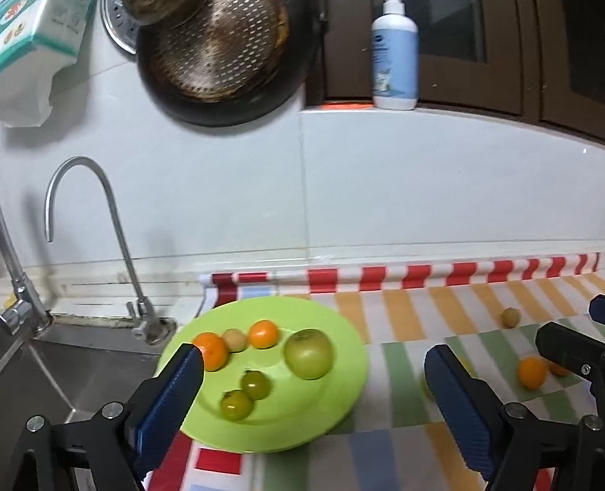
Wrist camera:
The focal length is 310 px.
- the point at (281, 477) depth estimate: 7.7 in
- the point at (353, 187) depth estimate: 15.7 in
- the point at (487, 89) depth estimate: 15.3 in
